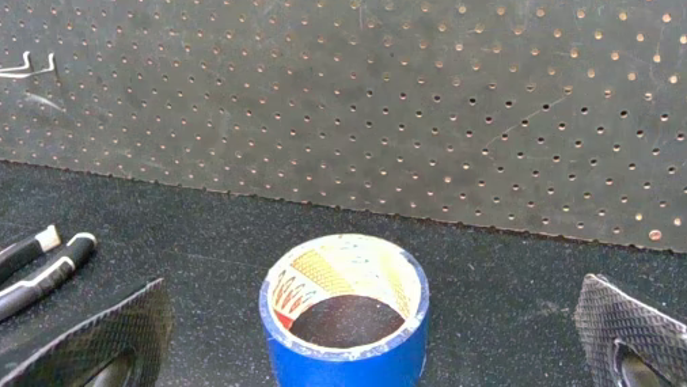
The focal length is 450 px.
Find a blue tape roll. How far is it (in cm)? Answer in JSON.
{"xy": [382, 364], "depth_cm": 20.8}
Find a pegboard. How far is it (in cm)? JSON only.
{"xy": [538, 79], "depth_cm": 31.2}
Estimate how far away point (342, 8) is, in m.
0.327
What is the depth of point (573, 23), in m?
0.295
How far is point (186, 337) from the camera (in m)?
0.275
